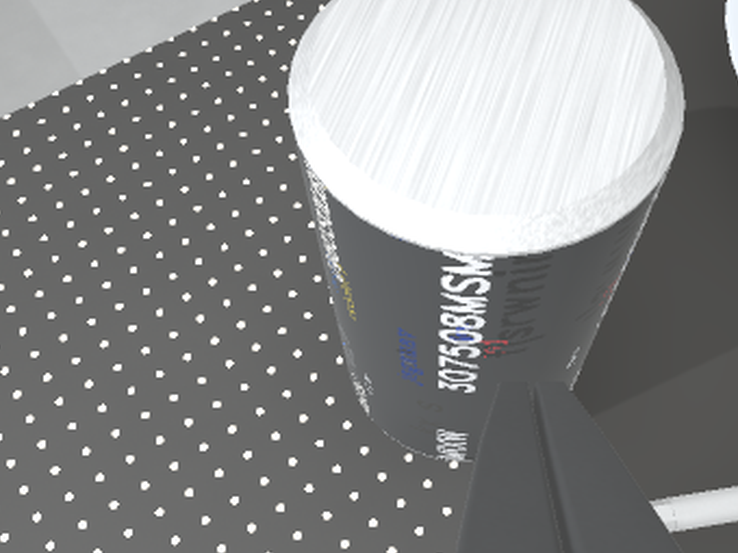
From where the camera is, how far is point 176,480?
0.750 feet

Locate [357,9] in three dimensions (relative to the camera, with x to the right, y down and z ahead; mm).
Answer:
(-2, -45, 139)

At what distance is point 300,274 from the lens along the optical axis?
0.256 meters

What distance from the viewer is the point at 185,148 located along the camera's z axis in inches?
11.08

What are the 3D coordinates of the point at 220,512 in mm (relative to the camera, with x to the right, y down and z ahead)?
(-39, 63, 224)

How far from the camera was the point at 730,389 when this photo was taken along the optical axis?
22.8 centimetres

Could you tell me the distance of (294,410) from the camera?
235mm

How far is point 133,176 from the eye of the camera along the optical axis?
0.277 meters

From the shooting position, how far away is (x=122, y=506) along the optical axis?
226mm

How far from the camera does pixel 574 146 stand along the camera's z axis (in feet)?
0.403

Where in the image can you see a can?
(476, 174)
